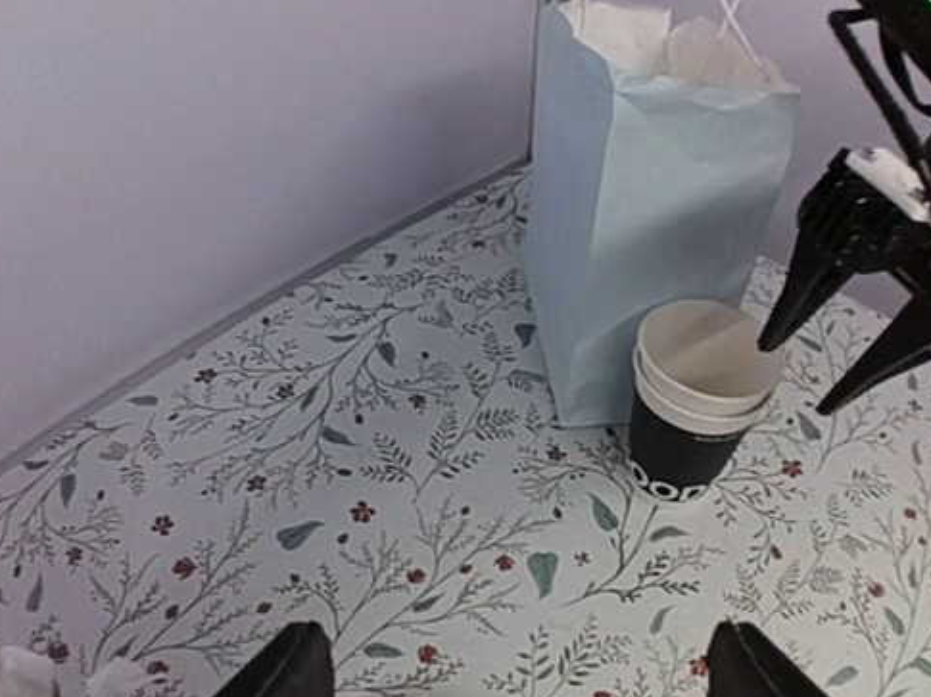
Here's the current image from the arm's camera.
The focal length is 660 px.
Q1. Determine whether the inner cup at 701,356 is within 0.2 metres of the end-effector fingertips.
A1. no

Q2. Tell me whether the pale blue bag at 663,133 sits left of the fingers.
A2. no

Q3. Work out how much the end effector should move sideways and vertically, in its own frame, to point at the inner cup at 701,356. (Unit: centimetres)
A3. 11.9 centimetres right / 11.0 centimetres down

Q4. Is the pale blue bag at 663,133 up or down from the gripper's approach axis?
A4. up

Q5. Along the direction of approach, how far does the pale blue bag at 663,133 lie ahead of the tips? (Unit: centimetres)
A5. 29.1 centimetres

